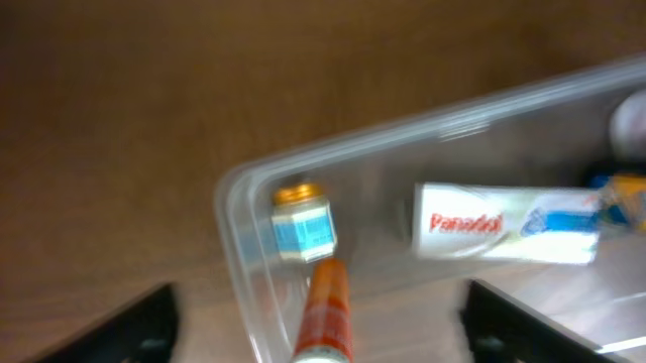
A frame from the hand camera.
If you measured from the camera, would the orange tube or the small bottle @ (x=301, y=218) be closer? The orange tube
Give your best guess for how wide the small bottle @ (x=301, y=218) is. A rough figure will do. Approx. 4 cm
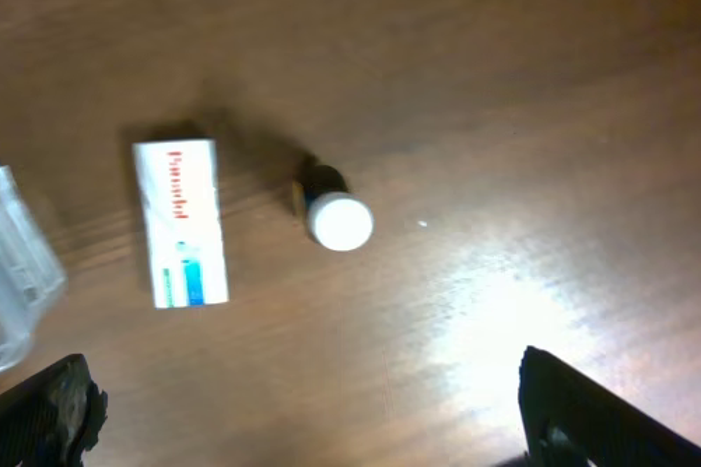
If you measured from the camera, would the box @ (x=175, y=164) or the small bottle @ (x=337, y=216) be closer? The small bottle
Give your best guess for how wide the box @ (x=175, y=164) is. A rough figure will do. Approx. 5 cm
